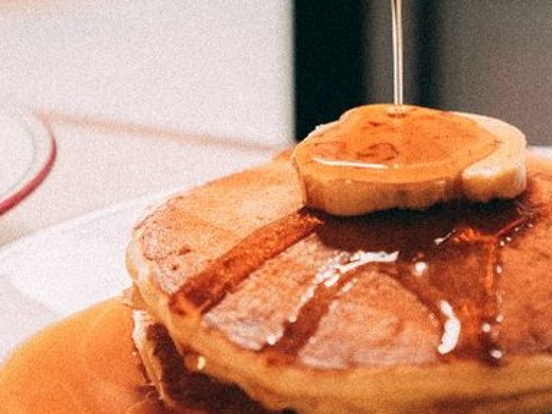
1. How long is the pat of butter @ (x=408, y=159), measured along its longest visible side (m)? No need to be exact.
0.06
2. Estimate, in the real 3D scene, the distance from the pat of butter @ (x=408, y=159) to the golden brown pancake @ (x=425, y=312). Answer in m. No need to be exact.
0.05
